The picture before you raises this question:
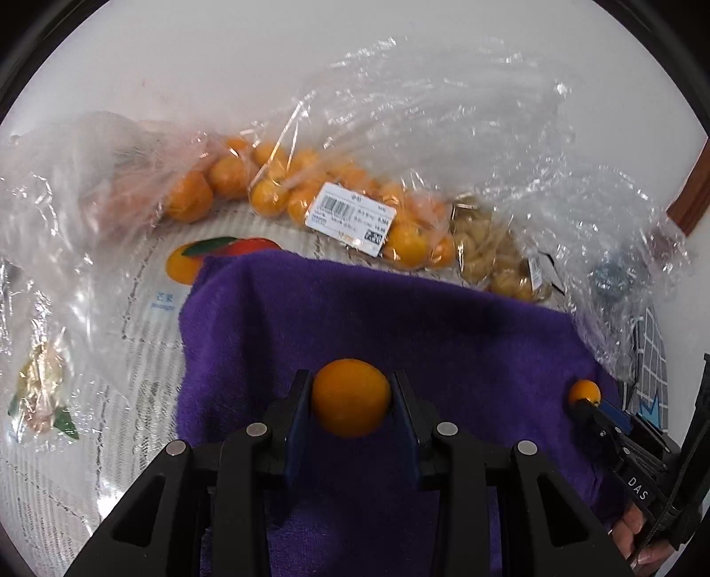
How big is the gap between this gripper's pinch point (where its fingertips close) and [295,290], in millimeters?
53

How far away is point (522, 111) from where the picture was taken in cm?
16.8

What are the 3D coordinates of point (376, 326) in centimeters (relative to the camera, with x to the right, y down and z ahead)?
(1.5, 1.1, 15.5)

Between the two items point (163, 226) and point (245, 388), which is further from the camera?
point (163, 226)

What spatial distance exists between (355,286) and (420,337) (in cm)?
5.5

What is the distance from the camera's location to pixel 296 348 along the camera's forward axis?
14.1 centimetres

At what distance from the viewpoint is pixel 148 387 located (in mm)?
115

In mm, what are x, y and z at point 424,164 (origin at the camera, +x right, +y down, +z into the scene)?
(61, -118, 197)

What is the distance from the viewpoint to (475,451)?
0.065m

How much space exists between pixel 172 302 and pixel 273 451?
0.404 ft

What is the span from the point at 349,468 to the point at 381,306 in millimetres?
89

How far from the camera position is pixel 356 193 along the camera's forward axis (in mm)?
186

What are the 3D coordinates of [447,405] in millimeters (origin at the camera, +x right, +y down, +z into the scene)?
(59, 59, 152)

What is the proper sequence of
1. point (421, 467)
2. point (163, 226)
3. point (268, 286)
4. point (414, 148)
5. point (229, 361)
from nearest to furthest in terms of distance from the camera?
point (421, 467) → point (229, 361) → point (268, 286) → point (163, 226) → point (414, 148)

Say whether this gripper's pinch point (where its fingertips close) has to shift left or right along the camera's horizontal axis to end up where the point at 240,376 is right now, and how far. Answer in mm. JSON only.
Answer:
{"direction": "left", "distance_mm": 47}

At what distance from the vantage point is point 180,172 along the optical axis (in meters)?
0.146

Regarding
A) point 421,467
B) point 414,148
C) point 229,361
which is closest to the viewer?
point 421,467

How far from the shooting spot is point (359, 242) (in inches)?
7.32

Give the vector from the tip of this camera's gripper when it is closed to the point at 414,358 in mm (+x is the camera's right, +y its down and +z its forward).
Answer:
(39, -4, 31)

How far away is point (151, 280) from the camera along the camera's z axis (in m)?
0.146

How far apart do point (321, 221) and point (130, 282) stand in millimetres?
141

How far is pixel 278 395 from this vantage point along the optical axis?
129 mm

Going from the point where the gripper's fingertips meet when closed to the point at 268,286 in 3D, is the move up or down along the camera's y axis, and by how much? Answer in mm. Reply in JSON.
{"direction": "up", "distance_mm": 46}

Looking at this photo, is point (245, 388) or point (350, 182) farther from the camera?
point (350, 182)

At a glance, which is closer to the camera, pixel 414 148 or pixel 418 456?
pixel 418 456

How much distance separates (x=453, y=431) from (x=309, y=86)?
231mm

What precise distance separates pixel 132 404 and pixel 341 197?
191 mm
